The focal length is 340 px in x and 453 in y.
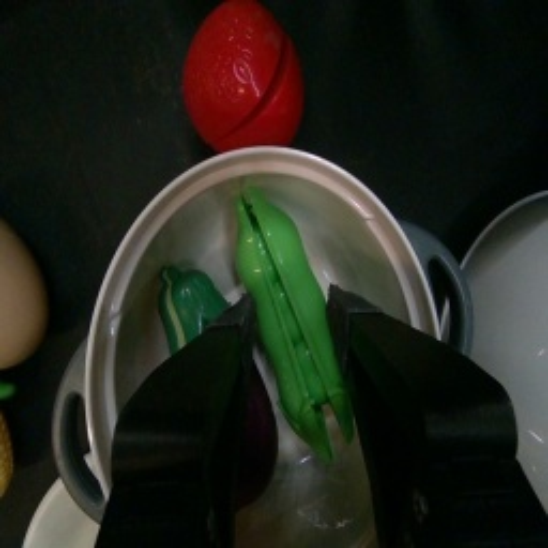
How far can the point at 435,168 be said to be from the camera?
163 mm

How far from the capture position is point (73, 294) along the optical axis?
163mm

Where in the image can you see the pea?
(290,317)

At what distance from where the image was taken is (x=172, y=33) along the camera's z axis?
16.3 centimetres

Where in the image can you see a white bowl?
(407,253)

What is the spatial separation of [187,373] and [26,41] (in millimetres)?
161

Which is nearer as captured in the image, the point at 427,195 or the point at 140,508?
the point at 140,508

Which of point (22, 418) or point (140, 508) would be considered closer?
point (140, 508)

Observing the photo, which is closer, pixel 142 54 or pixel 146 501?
pixel 146 501

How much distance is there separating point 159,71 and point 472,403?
16.4cm

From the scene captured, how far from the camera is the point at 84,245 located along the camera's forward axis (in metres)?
0.163

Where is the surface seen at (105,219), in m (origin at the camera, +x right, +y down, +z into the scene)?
(-0.082, -0.020, 0.163)

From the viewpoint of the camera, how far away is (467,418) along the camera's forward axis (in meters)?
0.071

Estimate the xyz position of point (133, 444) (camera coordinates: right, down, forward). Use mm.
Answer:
(-29, 27, 70)

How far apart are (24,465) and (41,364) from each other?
1.50 inches

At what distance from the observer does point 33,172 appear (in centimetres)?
16.2

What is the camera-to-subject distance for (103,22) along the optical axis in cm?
16.2

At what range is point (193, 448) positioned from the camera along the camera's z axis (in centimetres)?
7.0

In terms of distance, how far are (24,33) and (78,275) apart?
0.092 m
